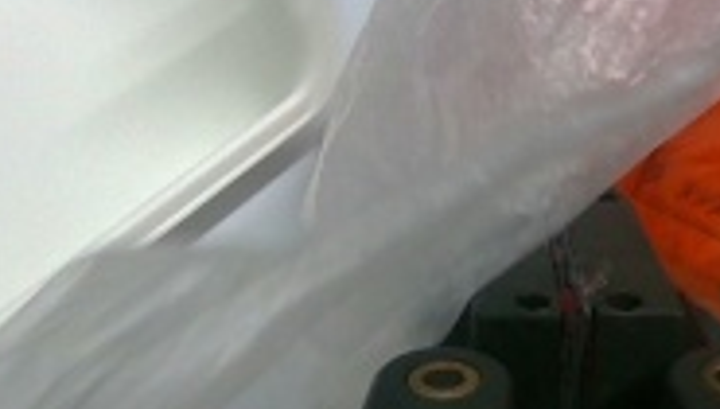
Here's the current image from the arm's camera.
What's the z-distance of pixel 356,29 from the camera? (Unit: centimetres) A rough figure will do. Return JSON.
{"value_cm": 23}
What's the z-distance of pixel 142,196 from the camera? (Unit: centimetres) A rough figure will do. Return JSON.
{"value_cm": 21}
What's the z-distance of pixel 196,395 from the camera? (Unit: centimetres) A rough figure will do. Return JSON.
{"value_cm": 18}
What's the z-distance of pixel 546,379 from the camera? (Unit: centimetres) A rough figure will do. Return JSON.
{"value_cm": 8}
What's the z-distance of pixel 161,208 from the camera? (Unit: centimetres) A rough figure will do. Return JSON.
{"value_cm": 20}
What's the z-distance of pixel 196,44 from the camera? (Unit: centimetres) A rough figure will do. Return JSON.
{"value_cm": 24}
